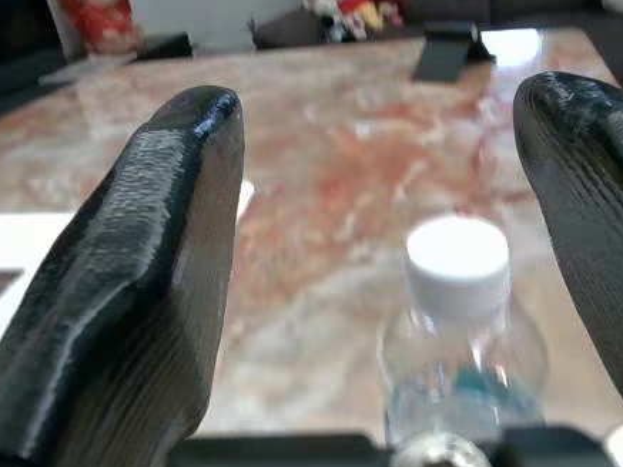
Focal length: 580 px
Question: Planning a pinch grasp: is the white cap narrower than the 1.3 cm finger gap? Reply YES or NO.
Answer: NO

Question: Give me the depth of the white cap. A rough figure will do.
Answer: The distance from the camera to the white cap is 16 cm.

